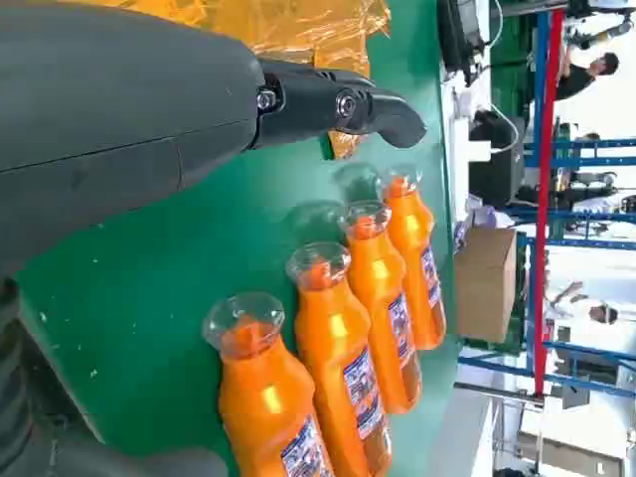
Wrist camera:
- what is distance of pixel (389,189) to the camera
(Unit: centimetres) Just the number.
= 53.3
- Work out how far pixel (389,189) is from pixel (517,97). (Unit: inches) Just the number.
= 66.4
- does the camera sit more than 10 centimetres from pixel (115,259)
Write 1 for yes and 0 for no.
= 1
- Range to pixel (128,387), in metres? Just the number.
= 0.263
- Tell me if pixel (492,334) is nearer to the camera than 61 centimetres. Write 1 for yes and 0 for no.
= 0
